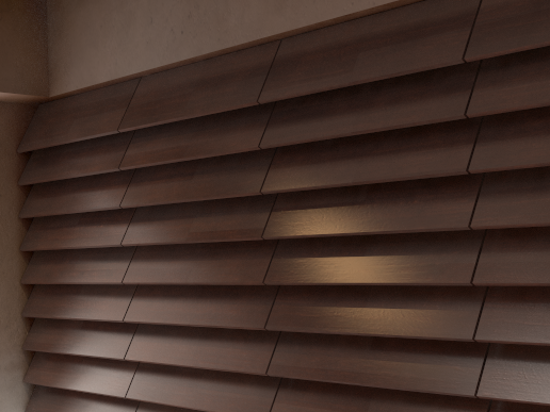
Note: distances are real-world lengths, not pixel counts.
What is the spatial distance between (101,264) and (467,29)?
91.3 inches

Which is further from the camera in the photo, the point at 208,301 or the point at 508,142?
the point at 208,301

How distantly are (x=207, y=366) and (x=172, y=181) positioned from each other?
89cm

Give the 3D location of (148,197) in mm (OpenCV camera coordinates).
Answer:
(-606, -41, 4510)

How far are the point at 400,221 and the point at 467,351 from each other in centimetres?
52

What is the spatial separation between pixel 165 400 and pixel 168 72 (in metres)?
1.59

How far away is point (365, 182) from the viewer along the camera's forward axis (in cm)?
359

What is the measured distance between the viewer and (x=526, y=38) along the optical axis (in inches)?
124

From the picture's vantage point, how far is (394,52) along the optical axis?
11.7ft

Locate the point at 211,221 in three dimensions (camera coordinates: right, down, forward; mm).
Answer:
(-285, 72, 4240)

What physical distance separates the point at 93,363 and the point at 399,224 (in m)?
2.15

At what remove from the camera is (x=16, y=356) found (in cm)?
526

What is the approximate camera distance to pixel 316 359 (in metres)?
3.79

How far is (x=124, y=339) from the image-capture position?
15.4 ft

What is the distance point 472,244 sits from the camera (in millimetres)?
3350

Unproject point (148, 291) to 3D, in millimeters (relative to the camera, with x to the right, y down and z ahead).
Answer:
(-620, 419, 4604)

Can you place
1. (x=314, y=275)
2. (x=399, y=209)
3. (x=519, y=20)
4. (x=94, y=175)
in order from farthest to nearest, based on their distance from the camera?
(x=94, y=175) → (x=314, y=275) → (x=399, y=209) → (x=519, y=20)

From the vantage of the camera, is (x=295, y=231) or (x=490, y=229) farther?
(x=295, y=231)

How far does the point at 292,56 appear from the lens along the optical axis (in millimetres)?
3987

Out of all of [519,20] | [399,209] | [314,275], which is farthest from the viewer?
[314,275]

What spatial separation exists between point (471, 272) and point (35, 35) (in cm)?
301

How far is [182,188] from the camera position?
4.35 metres

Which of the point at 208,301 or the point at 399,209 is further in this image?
the point at 208,301
